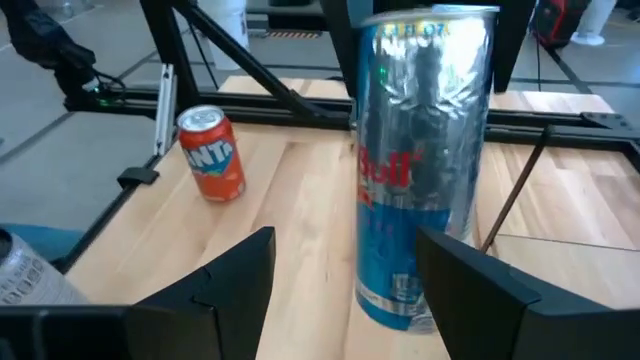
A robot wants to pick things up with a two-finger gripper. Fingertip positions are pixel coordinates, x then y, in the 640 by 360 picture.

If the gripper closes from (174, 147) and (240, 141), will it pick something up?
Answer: Yes

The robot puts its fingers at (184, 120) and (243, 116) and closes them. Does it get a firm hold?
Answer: No

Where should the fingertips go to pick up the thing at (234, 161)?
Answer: [[173, 149], [240, 130]]

